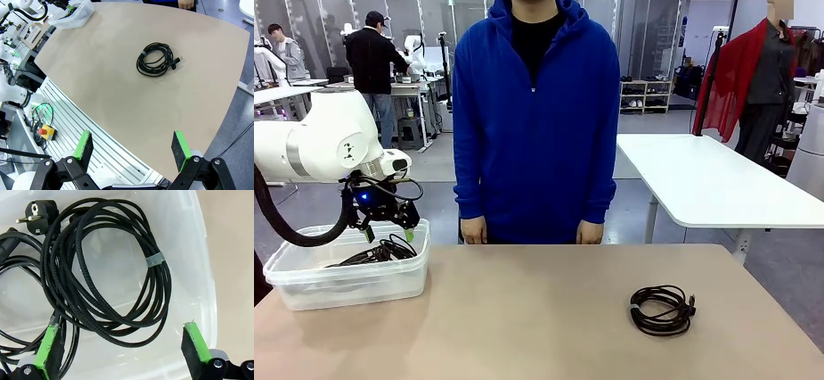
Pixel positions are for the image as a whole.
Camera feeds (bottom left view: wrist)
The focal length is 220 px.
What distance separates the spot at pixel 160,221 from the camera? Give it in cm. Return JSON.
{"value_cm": 25.1}

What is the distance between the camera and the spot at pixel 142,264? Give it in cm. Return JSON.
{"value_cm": 26.0}

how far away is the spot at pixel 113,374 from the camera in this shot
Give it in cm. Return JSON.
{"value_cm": 31.5}

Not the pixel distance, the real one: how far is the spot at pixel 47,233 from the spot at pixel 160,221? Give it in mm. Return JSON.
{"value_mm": 135}

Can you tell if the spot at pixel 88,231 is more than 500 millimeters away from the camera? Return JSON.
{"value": false}

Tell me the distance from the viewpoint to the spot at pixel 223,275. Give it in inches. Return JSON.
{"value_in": 11.0}

